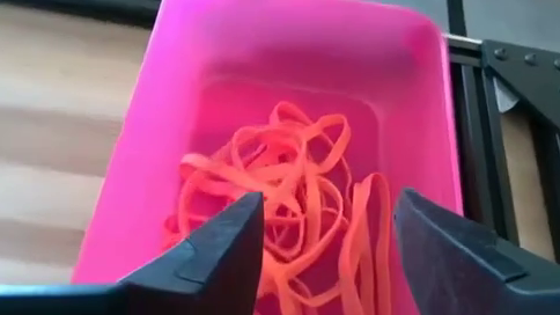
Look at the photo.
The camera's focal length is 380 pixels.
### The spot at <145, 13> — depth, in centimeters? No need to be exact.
22

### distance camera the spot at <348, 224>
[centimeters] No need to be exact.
18

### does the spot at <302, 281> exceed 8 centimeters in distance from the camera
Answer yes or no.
Yes

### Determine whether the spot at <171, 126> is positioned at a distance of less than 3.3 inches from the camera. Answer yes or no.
No

